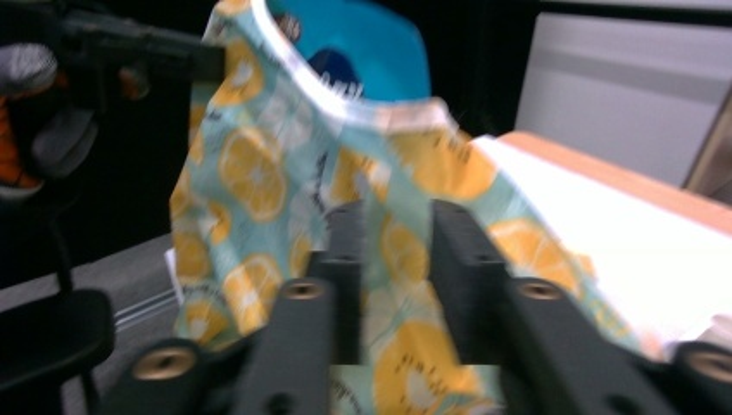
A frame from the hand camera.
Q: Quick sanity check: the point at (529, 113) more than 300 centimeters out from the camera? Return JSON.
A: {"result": false}
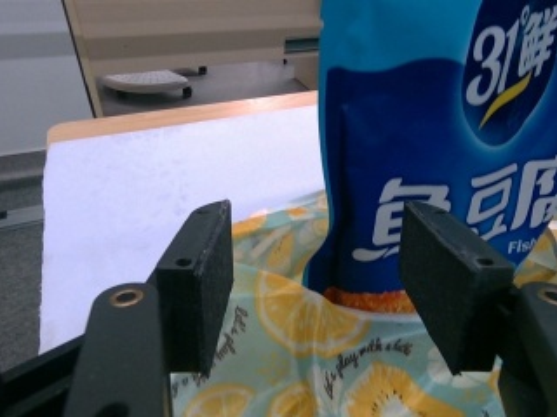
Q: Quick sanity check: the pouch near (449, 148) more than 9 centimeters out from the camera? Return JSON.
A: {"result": true}
